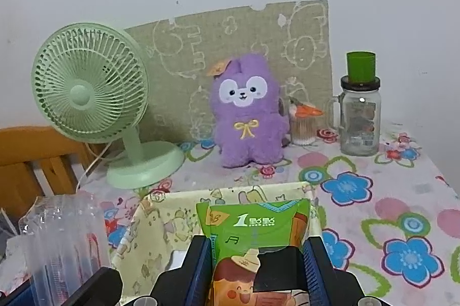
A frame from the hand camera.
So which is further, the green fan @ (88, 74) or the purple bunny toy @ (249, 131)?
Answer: The more distant is the purple bunny toy.
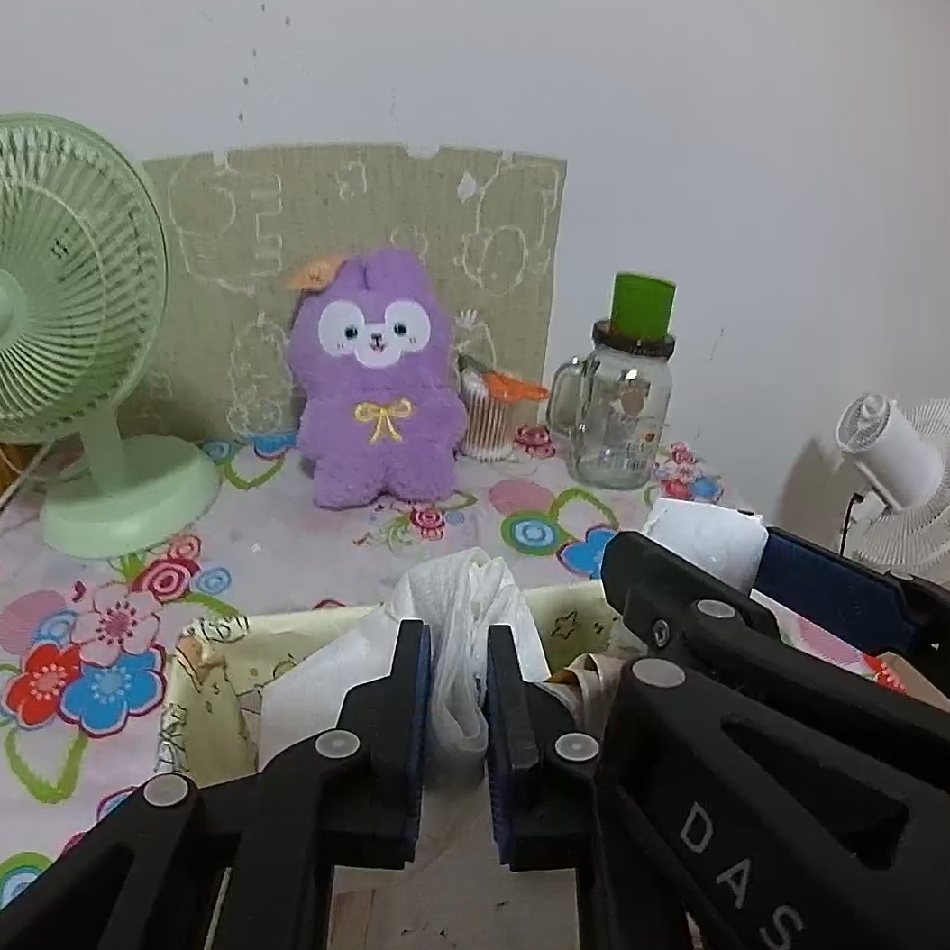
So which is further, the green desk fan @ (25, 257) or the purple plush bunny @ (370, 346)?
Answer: The more distant is the purple plush bunny.
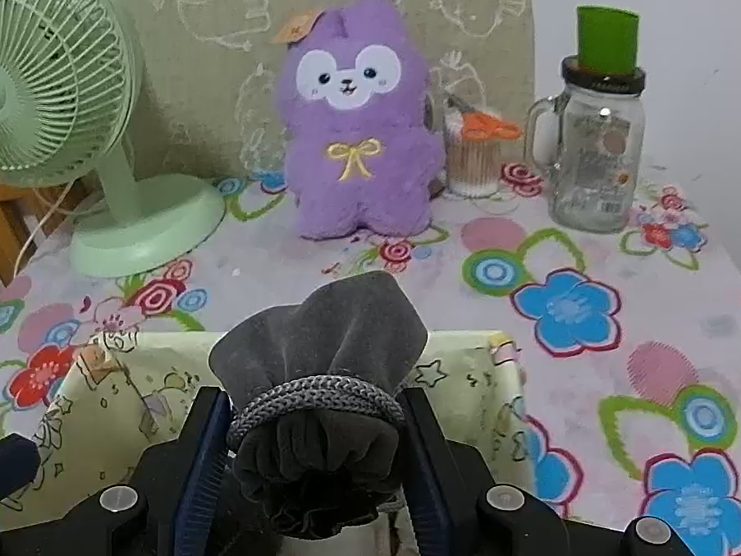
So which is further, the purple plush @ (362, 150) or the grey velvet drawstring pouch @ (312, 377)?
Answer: The more distant is the purple plush.
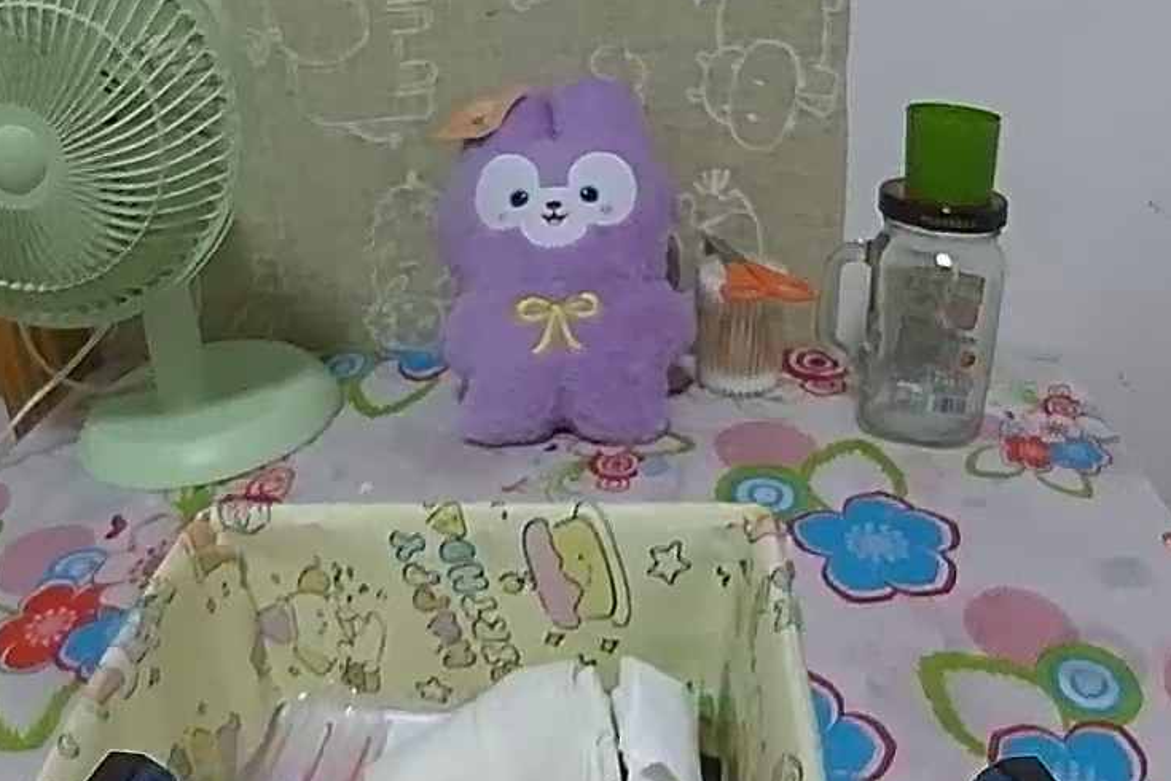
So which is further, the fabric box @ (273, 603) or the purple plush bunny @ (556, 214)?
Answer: The more distant is the purple plush bunny.
